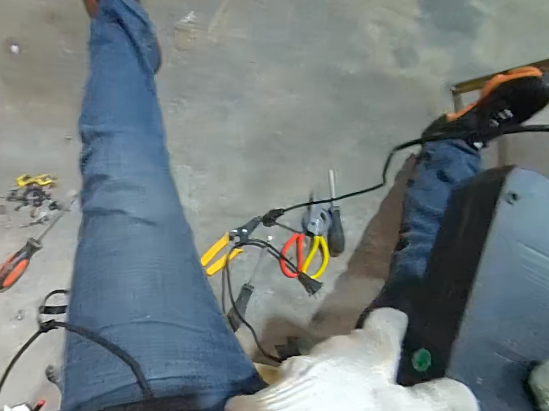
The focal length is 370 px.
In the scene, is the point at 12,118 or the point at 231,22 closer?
the point at 12,118

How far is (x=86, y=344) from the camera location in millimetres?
340

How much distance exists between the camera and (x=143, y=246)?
0.38 m

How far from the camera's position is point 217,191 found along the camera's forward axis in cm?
84.6

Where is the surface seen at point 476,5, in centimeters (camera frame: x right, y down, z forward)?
(47.7, -47.3, 88.1)

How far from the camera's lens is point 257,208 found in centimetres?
85.1

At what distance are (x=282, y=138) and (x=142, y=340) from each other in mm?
574

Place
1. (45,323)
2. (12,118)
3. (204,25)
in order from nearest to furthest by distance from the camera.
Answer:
(45,323)
(12,118)
(204,25)

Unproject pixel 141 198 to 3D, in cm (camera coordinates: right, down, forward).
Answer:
(-15.0, -0.8, 40.8)

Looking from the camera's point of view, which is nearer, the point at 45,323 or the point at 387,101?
the point at 45,323

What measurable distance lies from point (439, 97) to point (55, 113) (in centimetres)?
83.1

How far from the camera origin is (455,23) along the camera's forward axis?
915 mm

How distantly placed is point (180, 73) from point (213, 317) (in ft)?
1.89

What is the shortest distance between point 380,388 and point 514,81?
67.2 cm

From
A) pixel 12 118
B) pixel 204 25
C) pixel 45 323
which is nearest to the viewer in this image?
pixel 45 323

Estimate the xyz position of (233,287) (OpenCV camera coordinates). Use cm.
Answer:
(-9.0, 17.8, 79.8)

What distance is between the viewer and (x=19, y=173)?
2.316ft

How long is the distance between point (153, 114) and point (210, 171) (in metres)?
0.29

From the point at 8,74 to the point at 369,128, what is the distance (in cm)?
76.0

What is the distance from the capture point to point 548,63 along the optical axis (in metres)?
0.64

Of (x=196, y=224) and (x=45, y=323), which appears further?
(x=196, y=224)

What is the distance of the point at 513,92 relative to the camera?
678 mm

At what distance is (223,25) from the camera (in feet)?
2.62
